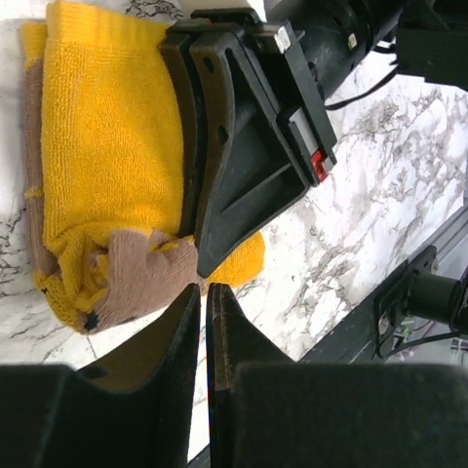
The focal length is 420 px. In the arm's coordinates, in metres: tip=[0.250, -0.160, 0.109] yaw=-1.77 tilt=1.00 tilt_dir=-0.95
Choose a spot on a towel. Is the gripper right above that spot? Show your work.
Towel: at (113, 262)
Going straight down, the gripper lands at: (111, 261)
Gap right in the picture ≈ 0.000 m
Gap up in the picture ≈ 0.000 m
Picture right, in the arm's axes = (cos(yaw), sin(yaw)) = (cos(-1.77), sin(-1.77)) = (-0.198, -0.980)
Picture up, in the arm's axes = (-sin(yaw), cos(yaw)) = (0.980, -0.198)
Move = gap right · picture right + gap up · picture up = 0.000 · (-0.198, -0.980) + 0.000 · (0.980, -0.198) = (0.000, 0.000) m
New position = tip + move = (0.250, -0.160) + (0.000, 0.000) = (0.250, -0.160) m
Length of the move = √(0.000² + 0.000²) = 0.000 m
Lined up (within 0.02 m)? 0.000 < 0.02, so yes
